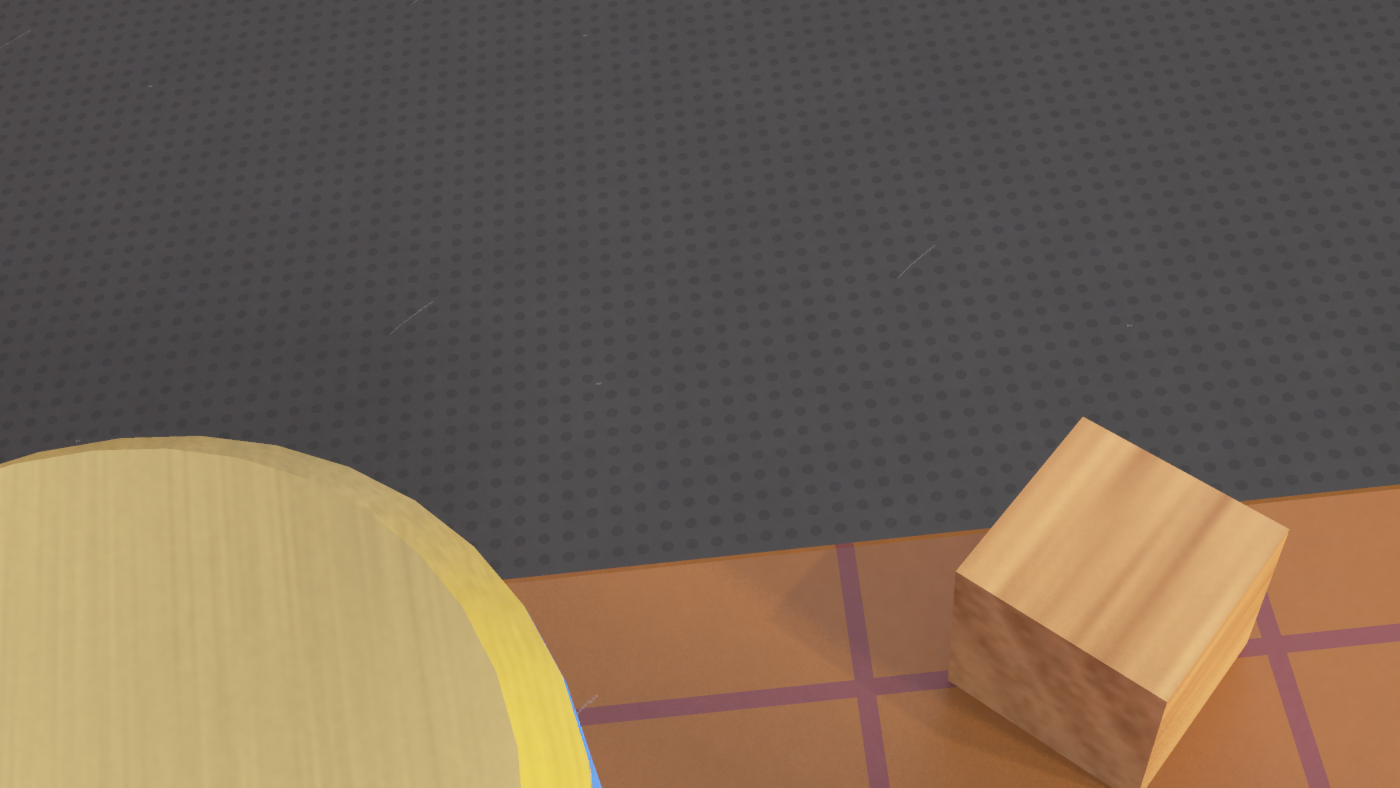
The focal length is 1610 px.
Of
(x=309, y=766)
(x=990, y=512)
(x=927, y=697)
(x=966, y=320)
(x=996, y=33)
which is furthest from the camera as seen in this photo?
(x=996, y=33)

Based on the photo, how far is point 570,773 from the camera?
10.5 centimetres

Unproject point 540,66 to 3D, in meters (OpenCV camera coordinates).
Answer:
(-0.126, -0.258, 1.274)

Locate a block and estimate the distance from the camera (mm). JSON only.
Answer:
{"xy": [1109, 604], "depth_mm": 196}

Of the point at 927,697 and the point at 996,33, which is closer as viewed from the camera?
the point at 927,697

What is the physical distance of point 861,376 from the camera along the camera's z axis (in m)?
1.061

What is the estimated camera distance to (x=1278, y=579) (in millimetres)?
229

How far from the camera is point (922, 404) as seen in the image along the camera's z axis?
1.043m

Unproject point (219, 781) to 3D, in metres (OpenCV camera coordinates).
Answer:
(-0.031, 0.025, 0.104)

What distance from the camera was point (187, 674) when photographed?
0.109 m

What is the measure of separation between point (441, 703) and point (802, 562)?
13.6 centimetres

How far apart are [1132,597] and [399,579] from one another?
0.113 metres

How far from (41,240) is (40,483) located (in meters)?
1.180

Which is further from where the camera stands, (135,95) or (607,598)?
(135,95)

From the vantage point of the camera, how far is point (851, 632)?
0.754ft

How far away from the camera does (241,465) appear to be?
0.389 feet

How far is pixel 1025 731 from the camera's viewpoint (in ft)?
0.716

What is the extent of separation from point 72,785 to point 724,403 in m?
0.955
